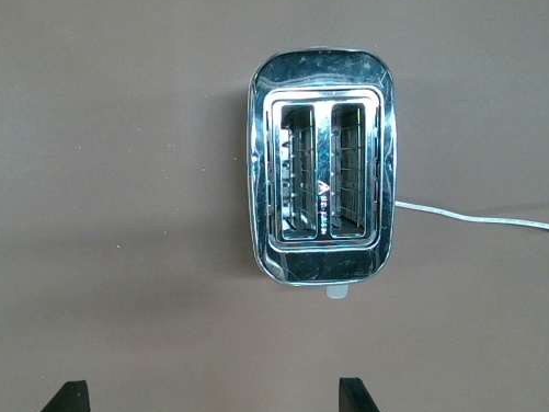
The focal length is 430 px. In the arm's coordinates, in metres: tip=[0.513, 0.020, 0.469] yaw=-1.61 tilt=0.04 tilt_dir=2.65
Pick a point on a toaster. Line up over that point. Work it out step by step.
Toaster: at (322, 192)
Where the gripper would land: (237, 224)
Offset right in the image ≈ 0.095 m
Offset up in the image ≈ 0.057 m
Image right, in the arm's axes = (cos(yaw), sin(yaw)) = (cos(-1.61), sin(-1.61)) = (-0.039, -0.999)
Image up, in the arm's axes = (-sin(yaw), cos(yaw)) = (0.999, -0.039)
Move = offset right · image right + offset up · image up = 0.095 · (-0.039, -0.999) + 0.057 · (0.999, -0.039) = (0.053, -0.097) m
Target = tip + move = (0.513, 0.020) + (0.053, -0.097) = (0.566, -0.077) m
Length of the move = √(0.053² + (-0.097)²) = 0.111 m
Lined up before the move (within 0.02 m)? 0.111 ≥ 0.02, so no
